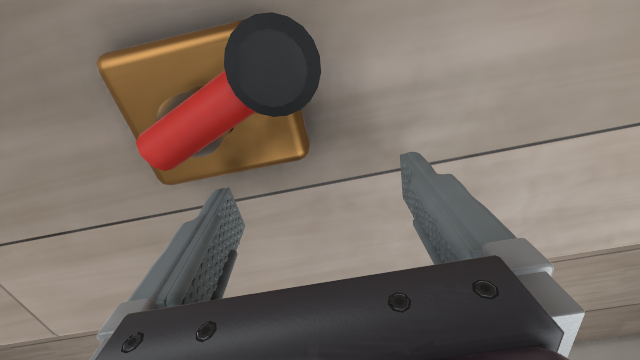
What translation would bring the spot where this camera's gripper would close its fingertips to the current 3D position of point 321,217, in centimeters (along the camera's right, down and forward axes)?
(0.3, 2.3, 6.0)

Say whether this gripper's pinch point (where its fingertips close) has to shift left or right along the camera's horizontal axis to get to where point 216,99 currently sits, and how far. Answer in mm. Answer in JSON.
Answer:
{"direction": "left", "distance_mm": 31}

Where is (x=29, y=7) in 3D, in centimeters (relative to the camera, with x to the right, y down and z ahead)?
(-15.6, -9.2, 14.4)

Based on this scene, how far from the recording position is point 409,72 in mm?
164

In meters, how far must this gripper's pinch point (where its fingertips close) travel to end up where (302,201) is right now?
0.05

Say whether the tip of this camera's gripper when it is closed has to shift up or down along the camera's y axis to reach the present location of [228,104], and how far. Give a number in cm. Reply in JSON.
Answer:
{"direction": "up", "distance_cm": 3.1}

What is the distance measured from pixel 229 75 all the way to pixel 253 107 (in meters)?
0.01

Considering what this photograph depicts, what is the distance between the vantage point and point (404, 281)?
0.06m

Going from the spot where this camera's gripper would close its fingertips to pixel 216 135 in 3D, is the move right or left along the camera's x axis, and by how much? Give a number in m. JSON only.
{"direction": "left", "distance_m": 0.034}

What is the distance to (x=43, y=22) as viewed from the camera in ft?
0.48

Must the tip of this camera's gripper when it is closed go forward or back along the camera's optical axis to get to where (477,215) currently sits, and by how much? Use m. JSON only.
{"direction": "back", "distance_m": 0.065}

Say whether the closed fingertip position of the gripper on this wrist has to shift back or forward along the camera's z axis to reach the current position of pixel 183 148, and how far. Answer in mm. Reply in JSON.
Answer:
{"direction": "back", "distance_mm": 61}

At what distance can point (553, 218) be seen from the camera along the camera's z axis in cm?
21.9

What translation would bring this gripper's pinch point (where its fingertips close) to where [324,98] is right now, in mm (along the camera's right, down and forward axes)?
(4, -59, 17)

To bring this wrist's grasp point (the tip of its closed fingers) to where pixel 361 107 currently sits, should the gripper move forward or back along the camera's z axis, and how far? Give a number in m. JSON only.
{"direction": "forward", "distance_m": 0.020}

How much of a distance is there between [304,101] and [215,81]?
29mm

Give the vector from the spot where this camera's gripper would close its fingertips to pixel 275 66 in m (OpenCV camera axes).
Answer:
(-0.011, -0.038, -0.080)

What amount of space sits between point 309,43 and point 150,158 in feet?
0.22

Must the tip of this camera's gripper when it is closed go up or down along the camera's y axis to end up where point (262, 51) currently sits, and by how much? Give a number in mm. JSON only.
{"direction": "up", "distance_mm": 41}

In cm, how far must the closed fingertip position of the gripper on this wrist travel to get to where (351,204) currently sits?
6.2
